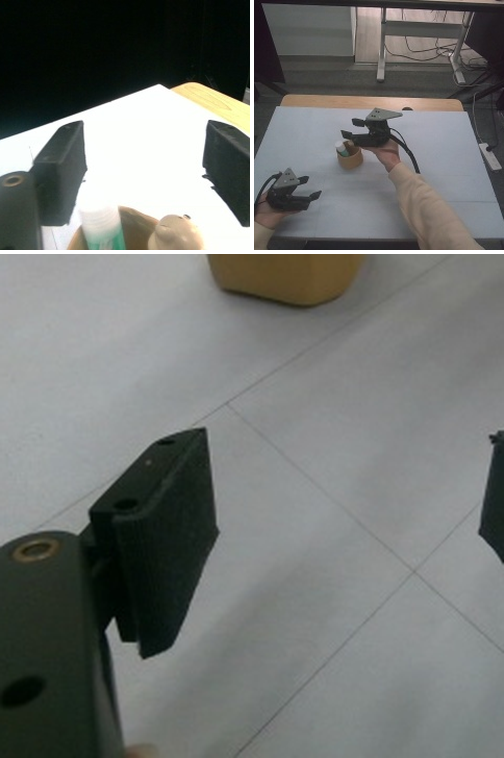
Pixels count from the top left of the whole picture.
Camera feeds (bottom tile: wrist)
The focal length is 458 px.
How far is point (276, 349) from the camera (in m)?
0.188
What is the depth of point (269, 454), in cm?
16.2
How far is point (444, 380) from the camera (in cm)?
18.4
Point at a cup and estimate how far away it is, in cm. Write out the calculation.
Position in the image: (288, 278)
Endpoints: (215, 280), (353, 280)
Size in pixels = 353 - 215 = 138 px
Real size ~ 6.0 cm
Distance from the camera = focal length * real size / size in pixels = 458 * 6.0 / 138 = 19.9 cm
